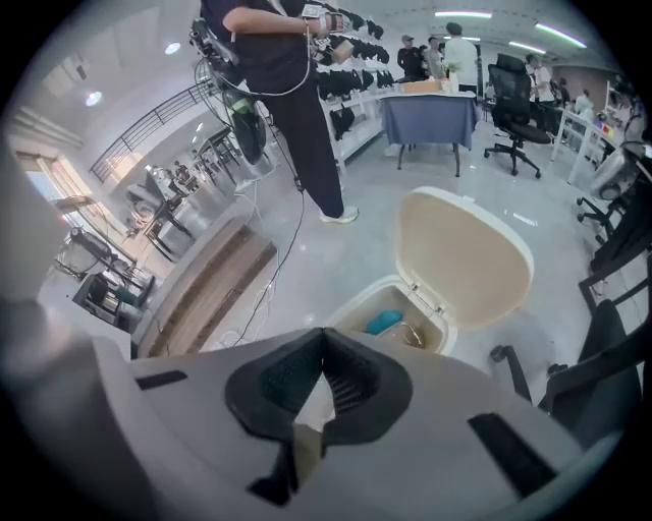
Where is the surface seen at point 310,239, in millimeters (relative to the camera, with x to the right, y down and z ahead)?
(-115, -115, 1115)

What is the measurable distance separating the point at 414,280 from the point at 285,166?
1.869 metres

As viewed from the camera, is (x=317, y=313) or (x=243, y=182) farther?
(x=243, y=182)

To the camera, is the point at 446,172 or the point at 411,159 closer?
the point at 446,172

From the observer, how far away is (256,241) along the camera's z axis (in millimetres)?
1164

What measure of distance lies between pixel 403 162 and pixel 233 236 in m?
1.757

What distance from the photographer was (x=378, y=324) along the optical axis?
1.756ft

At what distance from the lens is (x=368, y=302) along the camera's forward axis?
36.6cm

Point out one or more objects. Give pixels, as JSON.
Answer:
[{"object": "clear container", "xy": [412, 333]}]

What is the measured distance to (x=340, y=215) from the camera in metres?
1.055

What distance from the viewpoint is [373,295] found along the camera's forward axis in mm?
355

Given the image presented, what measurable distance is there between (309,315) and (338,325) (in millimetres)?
484

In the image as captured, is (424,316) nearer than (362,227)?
Yes

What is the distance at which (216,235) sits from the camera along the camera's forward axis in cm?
129.8

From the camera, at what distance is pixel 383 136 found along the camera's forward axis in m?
1.927

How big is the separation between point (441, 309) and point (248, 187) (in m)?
1.814

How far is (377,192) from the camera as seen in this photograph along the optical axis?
1175mm

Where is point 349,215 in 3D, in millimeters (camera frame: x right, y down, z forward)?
(168, -282, 1056)
